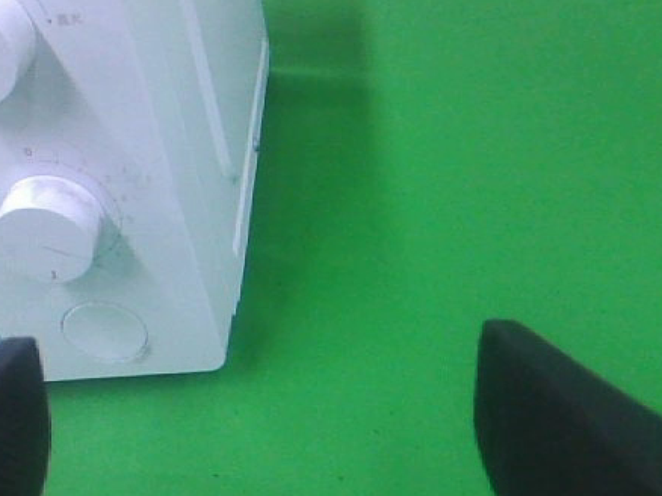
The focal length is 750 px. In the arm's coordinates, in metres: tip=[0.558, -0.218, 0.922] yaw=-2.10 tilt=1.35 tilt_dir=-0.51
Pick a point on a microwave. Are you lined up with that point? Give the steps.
Microwave: at (14, 41)
Spot straight below the gripper: below the picture
Offset right in the picture ≈ -0.063 m
Offset up in the picture ≈ 0.122 m
Picture right, in the arm's axes = (cos(yaw), sin(yaw)) = (cos(-2.10), sin(-2.10)) = (-0.505, -0.863)
Picture up, in the arm's axes = (-sin(yaw), cos(yaw)) = (0.863, -0.505)
Move = offset right × picture right + offset up × picture up = -0.063 × (-0.505, -0.863) + 0.122 × (0.863, -0.505) = (0.137, -0.007) m
New position = tip + move = (0.558, -0.218) + (0.137, -0.007) = (0.695, -0.225) m
Length of the move = √(0.137² + (-0.007)²) = 0.137 m
Lined up (within 0.02 m)? 0.137 ≥ 0.02, so no
